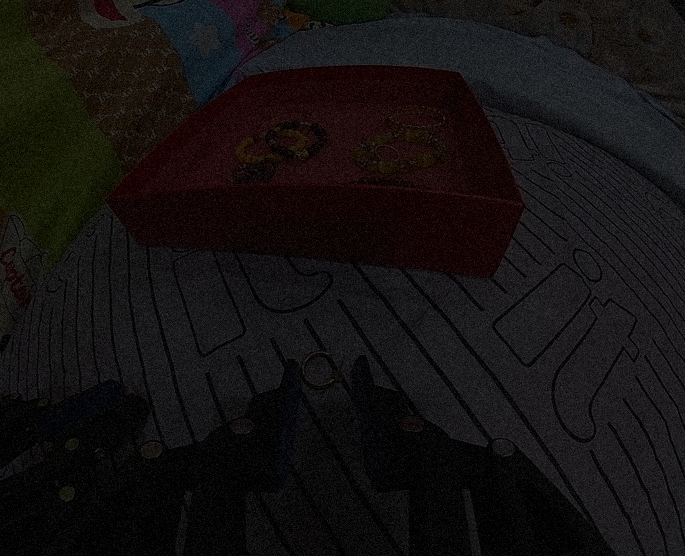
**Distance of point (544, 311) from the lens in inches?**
5.2

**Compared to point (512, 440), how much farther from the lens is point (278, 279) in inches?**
2.4

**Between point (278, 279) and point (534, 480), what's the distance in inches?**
5.7

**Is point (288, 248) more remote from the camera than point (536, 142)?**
no

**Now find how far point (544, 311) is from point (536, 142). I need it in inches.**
8.4

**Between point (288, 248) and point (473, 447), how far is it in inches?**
5.1

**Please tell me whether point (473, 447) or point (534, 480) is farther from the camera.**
point (473, 447)

